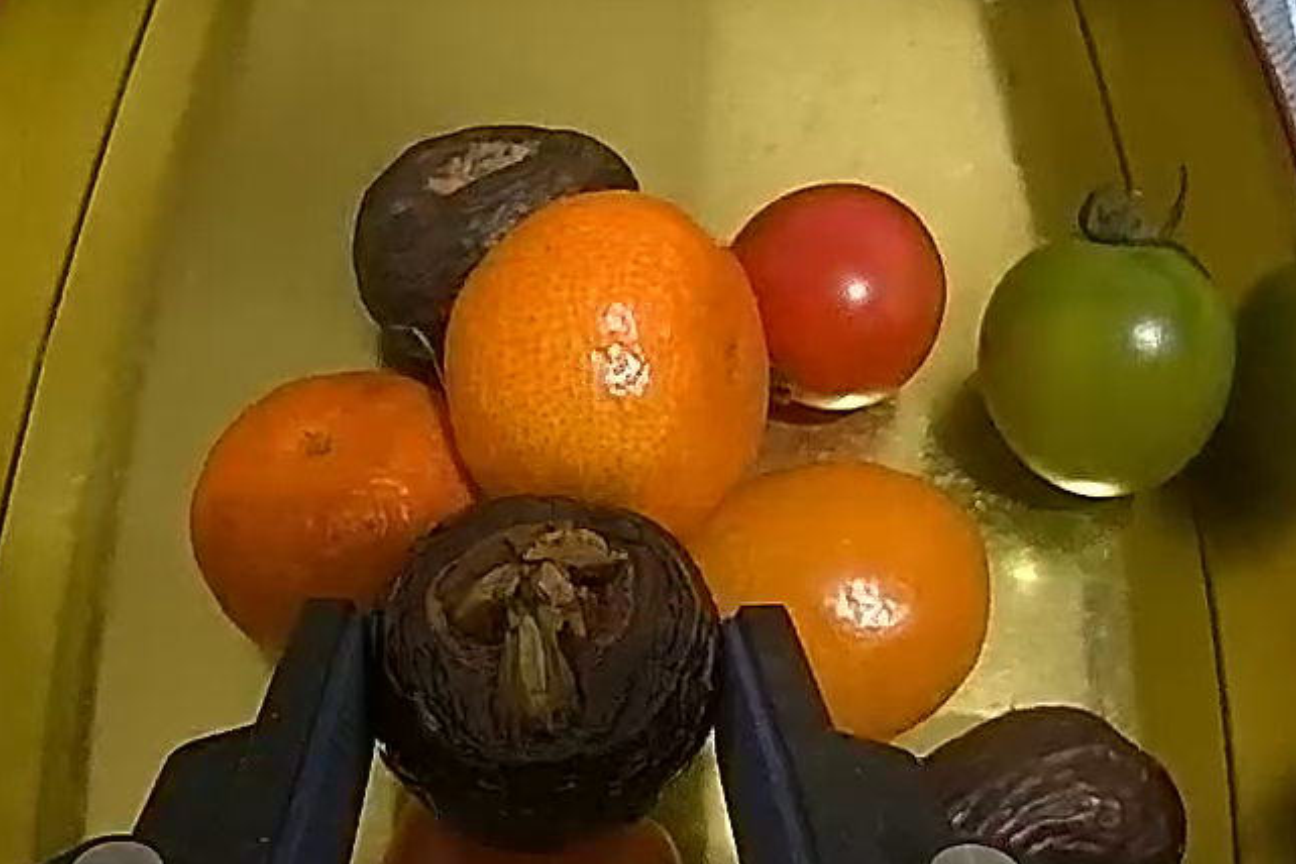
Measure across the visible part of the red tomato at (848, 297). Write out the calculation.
Actual size ≈ 3.1 cm
Edges: (818, 185), (877, 404)
Size in the image = √((877 - 818)² + (404 - 185)²) = 227 px
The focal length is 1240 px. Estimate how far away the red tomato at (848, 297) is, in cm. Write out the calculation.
Distance = focal length × actual size / size in the image = 1240 × 3.1 / 227 = 16.9 cm
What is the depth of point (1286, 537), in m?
0.137
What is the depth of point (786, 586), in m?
0.134
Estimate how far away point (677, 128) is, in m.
0.206
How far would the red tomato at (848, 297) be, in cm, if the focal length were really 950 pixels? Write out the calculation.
Distance = focal length × actual size / size in the image = 950 × 3.1 / 227 = 13.0 cm
